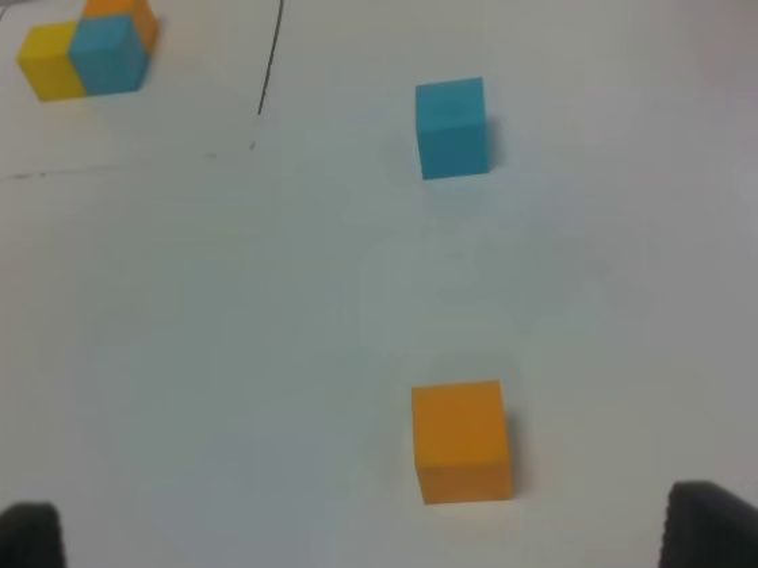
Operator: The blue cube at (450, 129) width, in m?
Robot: 0.040 meters.
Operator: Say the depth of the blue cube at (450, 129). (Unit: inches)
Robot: 18.5 inches.
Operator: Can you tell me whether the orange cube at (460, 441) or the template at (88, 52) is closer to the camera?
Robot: The orange cube.
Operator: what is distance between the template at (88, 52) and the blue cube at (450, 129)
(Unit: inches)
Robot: 11.4 inches.
